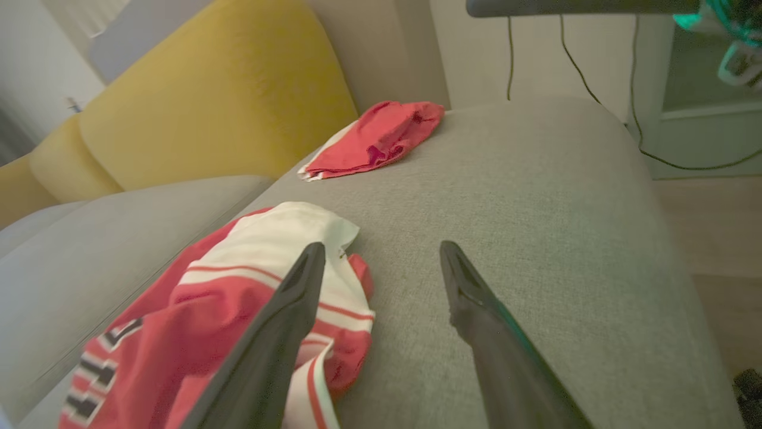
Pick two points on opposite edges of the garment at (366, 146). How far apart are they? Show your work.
True size: about 16.9 cm
Opposite edges: (326, 177), (427, 102)
Size in the image = sqrt((427 - 326)^2 + (177 - 102)^2) = 126 px
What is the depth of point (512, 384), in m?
0.061
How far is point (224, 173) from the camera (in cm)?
79.1
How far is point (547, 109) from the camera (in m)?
0.365
